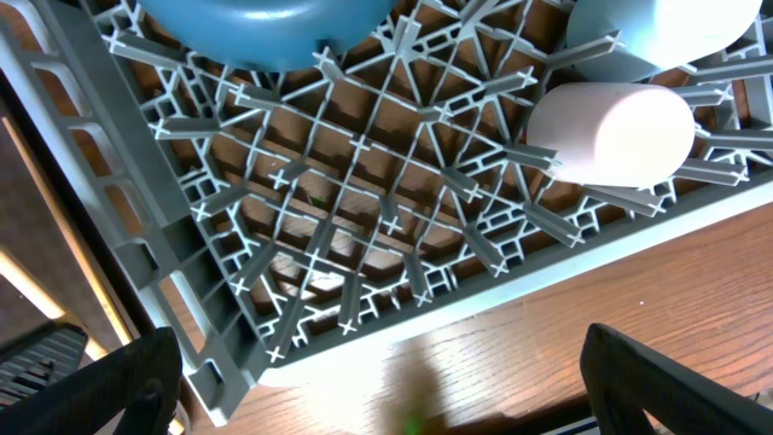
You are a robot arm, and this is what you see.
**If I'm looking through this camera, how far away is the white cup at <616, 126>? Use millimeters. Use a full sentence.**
The white cup at <616, 126> is at a depth of 218mm.

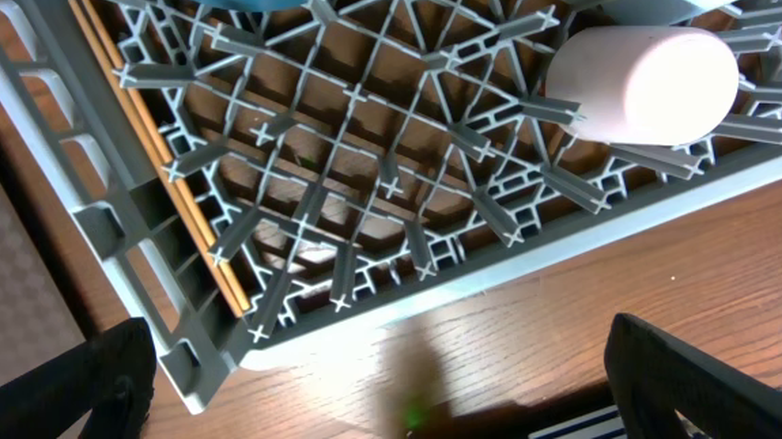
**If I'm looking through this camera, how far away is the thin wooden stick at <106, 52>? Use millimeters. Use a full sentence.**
The thin wooden stick at <106, 52> is at a depth of 287mm.

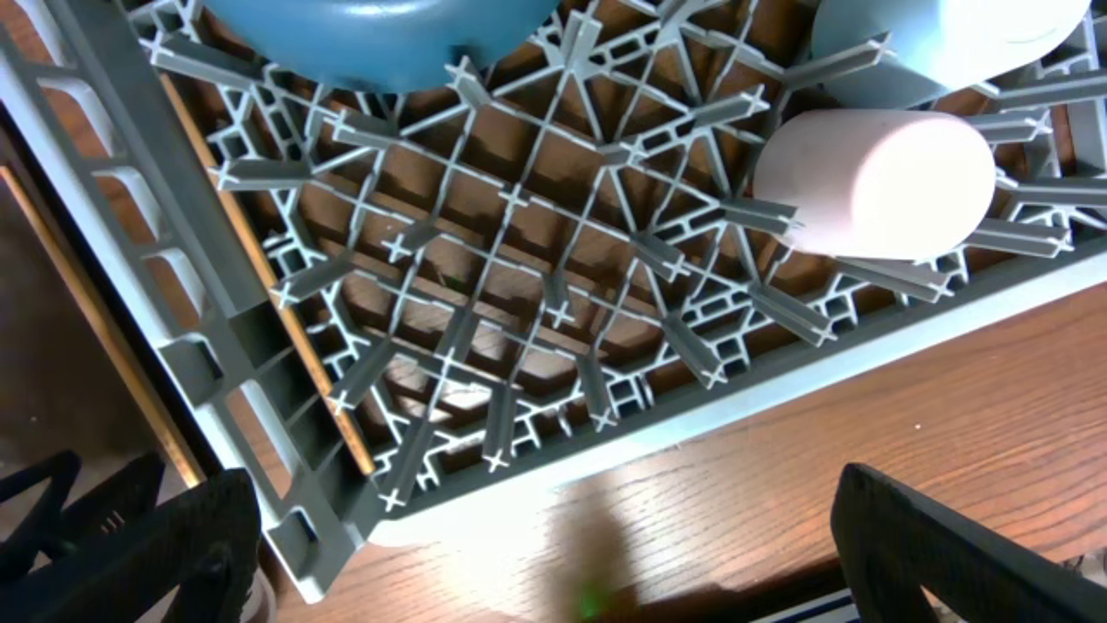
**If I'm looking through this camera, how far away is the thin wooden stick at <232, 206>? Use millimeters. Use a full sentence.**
The thin wooden stick at <232, 206> is at a depth of 295mm.

